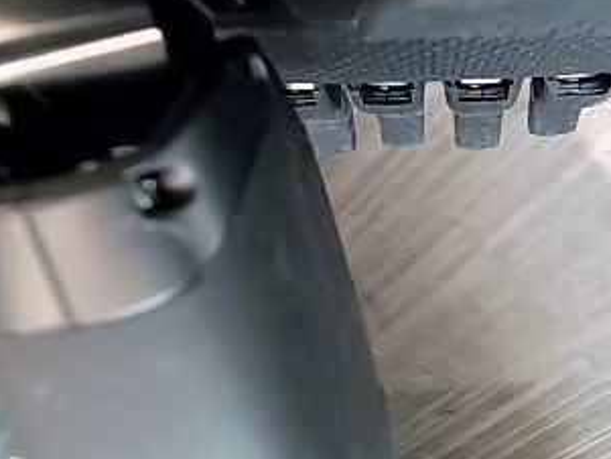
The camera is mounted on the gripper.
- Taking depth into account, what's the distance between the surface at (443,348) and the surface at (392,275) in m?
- 0.106 m
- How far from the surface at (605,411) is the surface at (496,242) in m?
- 0.225 m
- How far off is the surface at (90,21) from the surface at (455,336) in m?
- 0.680 m
